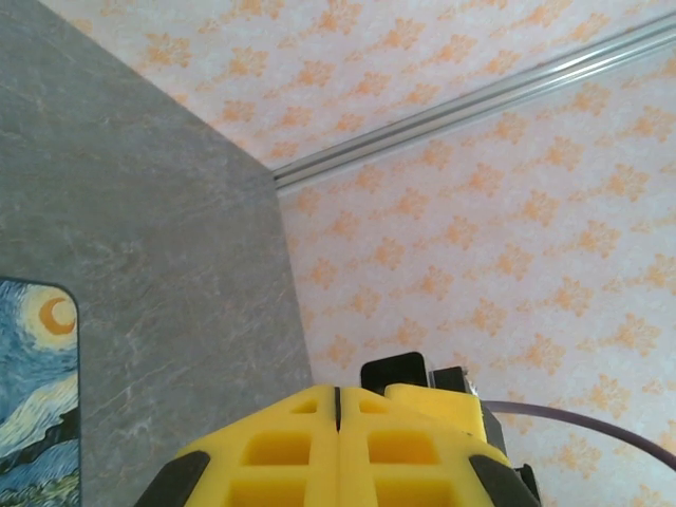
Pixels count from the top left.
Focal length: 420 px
**Question:** What is the distance between the camera and pixel 538,106, in cm?
**Answer:** Approximately 66.5 cm

**Question:** Taking depth into account, what's the distance between pixel 194,246 and pixel 321,363, in cm?
**Answer:** Approximately 34.7 cm

**Question:** Range to pixel 194,246, in cm?
**Answer:** Approximately 47.0 cm

